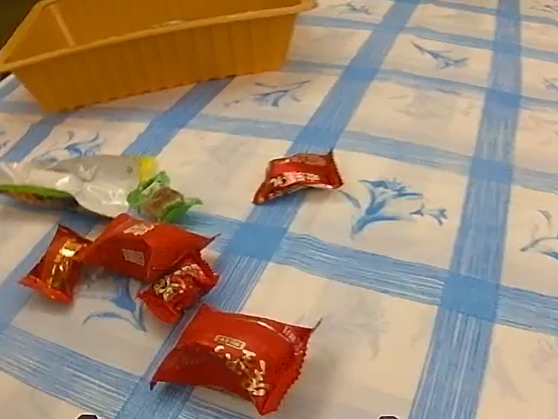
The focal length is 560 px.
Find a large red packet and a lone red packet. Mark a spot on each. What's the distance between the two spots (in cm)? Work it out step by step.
Large red packet: at (234, 356), depth ≈ 22.3 cm
Lone red packet: at (299, 174), depth ≈ 32.4 cm
Difference across the image ≈ 10.3 cm
Depth difference = 32.4 - 22.3 = 10.1 cm
Distance = √(difference across the image² + depth difference²) = √(10.3² + 10.1²) = 14.4 cm
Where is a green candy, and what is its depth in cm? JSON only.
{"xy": [160, 200], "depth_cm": 32.4}
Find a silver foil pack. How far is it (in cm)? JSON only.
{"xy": [72, 180], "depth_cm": 34.6}
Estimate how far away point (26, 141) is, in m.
0.435
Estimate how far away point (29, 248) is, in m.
0.333
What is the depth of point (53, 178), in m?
0.346
